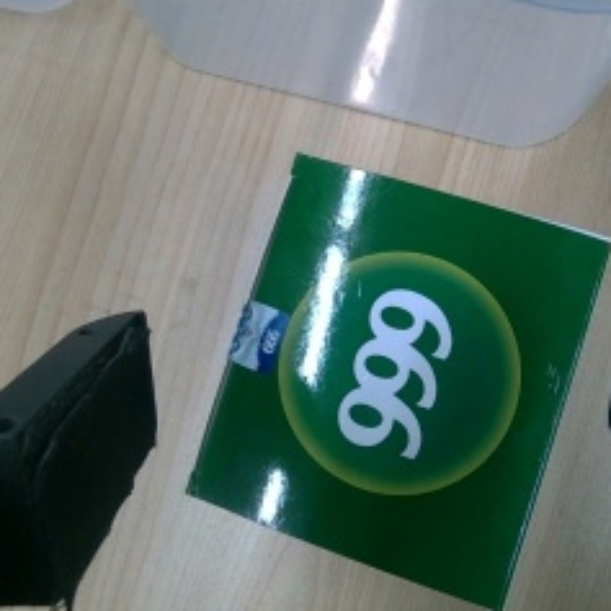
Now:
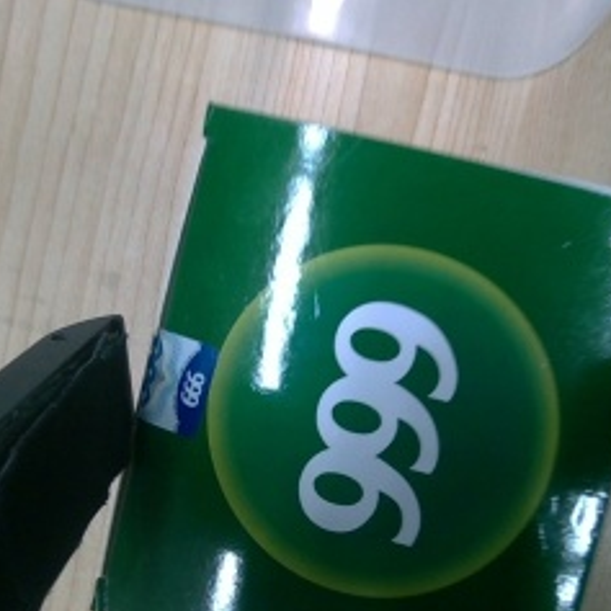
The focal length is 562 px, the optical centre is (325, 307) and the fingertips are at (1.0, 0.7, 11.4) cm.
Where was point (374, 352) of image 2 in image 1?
[396, 323]
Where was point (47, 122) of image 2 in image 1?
[153, 160]
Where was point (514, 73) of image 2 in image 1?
[519, 143]
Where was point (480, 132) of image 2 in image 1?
[490, 187]
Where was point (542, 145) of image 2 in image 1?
[539, 200]
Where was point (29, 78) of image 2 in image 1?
[142, 126]
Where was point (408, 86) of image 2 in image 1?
[435, 148]
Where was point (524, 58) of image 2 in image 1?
[528, 132]
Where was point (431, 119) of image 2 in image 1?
[452, 175]
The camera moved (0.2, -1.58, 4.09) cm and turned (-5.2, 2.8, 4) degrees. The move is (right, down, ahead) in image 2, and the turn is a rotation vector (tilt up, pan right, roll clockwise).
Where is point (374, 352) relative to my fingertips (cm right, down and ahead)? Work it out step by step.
Match in image 1: (396, 323)
Lens distortion: small
With the camera's turn undone = (396, 323) rotated by (5.2, -2.8, -4) degrees = (368, 268)
Shift in y = 268 - 352 = -84 px
Pixels from centre = 268 - 307 = -39 px
Depth = (focal length * move down - pixels from centre * move ahead) / shift = (562 * (-1.58) - (-39) * 4.09) / (-84) = (-887.96 - (-159.51)) / (-84) = -728.45 / (-84) = 8.7 cm
Right of the camera = (x - centre x) * depth / focal length = (374 - 325) * 8.7 / 562 = 0.8 cm
Down from the camera = (y - centre y) * depth / focal length = (352 - 307) * 8.7 / 562 = 0.7 cm
Offset = (right, down, depth) - fingertips = (0.8, 0.7, 8.7) - (1.0, 0.7, 11.4) = (-0.2, 0.0, -2.7) cm
If I closed now, would that point be between the fingertips? maybe
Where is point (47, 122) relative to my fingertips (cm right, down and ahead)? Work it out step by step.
Match in image 1: (153, 160)
Lens distortion: small
With the camera's turn undone = (153, 160) rotated by (5.2, -2.8, -4) degrees = (105, 115)
Shift in x = 105 - 47 = 58 px
Pixels from centre = 105 - 325 = -220 px
Depth = (focal length * move right - pixels from centre * move ahead) / shift = (562 * 0.2 - (-220) * 4.09) / 58 = (112.4 - (-899.8)) / 58 = 1012.2 / 58 = 17.5 cm
Right of the camera = (x - centre x) * depth / focal length = (47 - 325) * 17.5 / 562 = -8.7 cm
Down from the camera = (y - centre y) * depth / focal length = (122 - 307) * 17.5 / 562 = -5.8 cm
Offset = (right, down, depth) - fingertips = (-8.7, -5.8, 17.5) - (1.0, 0.7, 11.4) = (-9.7, -6.5, 6.1) cm
If I closed now, would that point be between the fingertips? no
